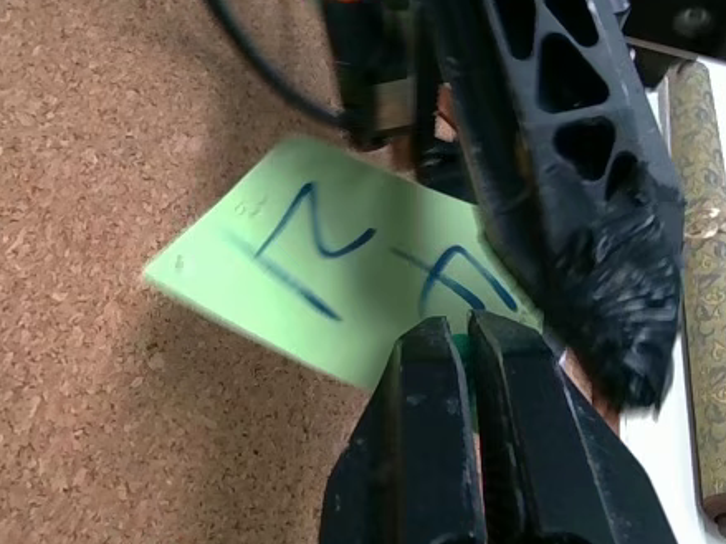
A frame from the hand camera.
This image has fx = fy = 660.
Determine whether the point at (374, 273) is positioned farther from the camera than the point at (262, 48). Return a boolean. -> False
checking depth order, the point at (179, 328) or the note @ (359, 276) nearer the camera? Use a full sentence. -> In this photo, of the point at (179, 328) and the note @ (359, 276), the one closer to the camera is the note @ (359, 276).
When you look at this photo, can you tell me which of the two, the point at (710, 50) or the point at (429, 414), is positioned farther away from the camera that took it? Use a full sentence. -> As for the point at (710, 50) and the point at (429, 414), the farther away is the point at (710, 50).
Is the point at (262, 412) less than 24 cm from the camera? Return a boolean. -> True
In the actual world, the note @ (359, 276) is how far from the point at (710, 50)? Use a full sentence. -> A string stretched from the note @ (359, 276) to the point at (710, 50) would measure 9.7 cm.
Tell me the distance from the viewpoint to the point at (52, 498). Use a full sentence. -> The point at (52, 498) lies at roughly 13.2 cm from the camera.
